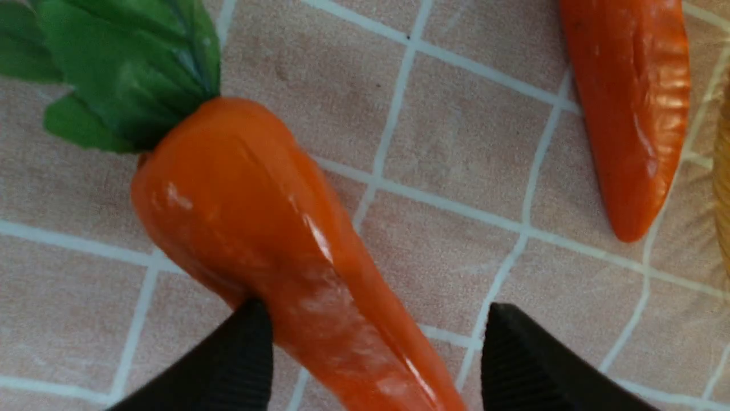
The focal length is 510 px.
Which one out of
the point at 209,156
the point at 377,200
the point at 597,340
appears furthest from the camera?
the point at 597,340

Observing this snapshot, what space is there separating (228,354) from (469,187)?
0.298 ft

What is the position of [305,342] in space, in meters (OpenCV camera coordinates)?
(-0.014, 0.031, 0.122)

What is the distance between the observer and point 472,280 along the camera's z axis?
159mm

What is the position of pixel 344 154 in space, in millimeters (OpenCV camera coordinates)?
(-6, -16, 145)

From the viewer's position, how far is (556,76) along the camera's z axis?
156 millimetres

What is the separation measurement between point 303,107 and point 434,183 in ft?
0.144

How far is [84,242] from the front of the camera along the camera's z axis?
0.436 ft

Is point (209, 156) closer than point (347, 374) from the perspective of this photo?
Yes

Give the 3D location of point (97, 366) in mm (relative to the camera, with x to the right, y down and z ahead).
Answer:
(-72, 41, 139)

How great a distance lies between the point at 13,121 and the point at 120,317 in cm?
5.5

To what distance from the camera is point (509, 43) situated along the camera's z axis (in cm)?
15.1

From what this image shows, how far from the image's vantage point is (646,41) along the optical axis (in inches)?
5.31

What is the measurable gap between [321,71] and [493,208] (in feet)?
0.214

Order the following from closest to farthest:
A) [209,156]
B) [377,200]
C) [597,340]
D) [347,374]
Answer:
1. [209,156]
2. [347,374]
3. [377,200]
4. [597,340]

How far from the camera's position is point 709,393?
0.188 meters

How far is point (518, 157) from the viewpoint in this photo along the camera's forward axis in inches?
6.17

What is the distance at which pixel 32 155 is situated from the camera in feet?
0.418

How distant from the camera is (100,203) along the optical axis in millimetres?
133

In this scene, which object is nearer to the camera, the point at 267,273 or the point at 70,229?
the point at 267,273

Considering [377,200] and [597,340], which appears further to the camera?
[597,340]

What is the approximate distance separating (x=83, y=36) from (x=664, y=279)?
18.1 centimetres

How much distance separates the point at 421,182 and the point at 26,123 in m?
0.103
